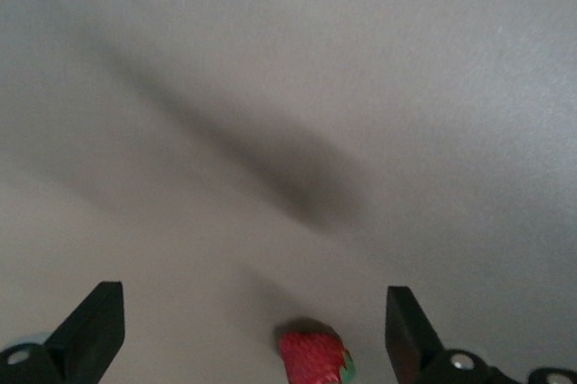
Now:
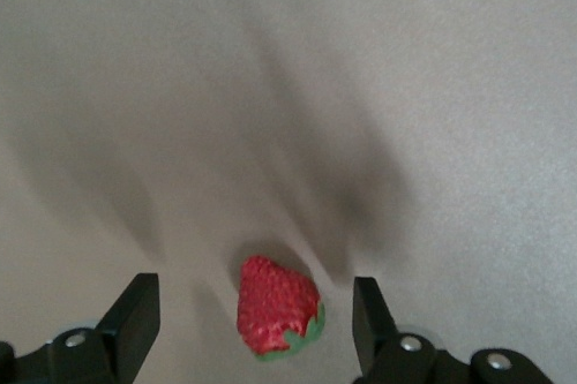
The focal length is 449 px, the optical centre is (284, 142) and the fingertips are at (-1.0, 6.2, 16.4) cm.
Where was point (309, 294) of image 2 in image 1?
[334, 349]
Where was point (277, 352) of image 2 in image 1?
out of view
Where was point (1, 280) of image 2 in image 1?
out of view
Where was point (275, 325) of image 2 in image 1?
out of view
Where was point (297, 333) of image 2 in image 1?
[335, 383]
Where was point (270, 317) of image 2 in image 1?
[312, 379]
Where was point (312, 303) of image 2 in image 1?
[338, 354]
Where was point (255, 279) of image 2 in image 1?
[292, 353]
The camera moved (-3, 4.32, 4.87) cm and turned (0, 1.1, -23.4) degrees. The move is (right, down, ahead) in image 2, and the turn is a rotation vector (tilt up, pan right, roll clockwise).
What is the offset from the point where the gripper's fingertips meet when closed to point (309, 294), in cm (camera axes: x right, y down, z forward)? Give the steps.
In image 1: (334, 349)
Lens distortion: small
Corrected for the turn = (334, 349) rotated by (0, -1.1, 23.4) degrees = (239, 350)
Shift in x = 239 − 309 = -70 px
Pixels from centre = 239 − 284 = -45 px
Depth = (focal length × move right − pixels from centre × move ahead) / shift = (449 × (-3) − (-45) × 4.87) / (-70) = (-1347 − (-219.15)) / (-70) = -1127.85 / (-70) = 16.1 cm
Right of the camera = (x − centre x) × depth / focal length = (309 − 284) × 16.1 / 449 = 0.9 cm
Down from the camera = (y − centre y) × depth / focal length = (294 − 142) × 16.1 / 449 = 5.5 cm
From the fingertips = (right, down, depth) − fingertips = (0.9, 5.5, 16.1) − (-1.0, 6.2, 16.4) = (1.9, -0.7, -0.3) cm
Between the fingers? yes
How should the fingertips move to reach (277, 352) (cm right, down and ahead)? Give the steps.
In image 1: out of view, so can't triangulate
Depth ≈ 15.1 cm
Right of the camera = (x − centre x) × depth / focal length = (277 − 284) × 15.1 / 449 = -0.2 cm
Down from the camera = (y − centre y) × depth / focal length = (352 − 142) × 15.1 / 449 = 7.1 cm
From the fingertips = (right, down, depth) − fingertips = (-0.2, 7.1, 15.1) − (-1.0, 6.2, 16.4) = (0.8, 0.9, -1.3) cm
Between the fingers? yes
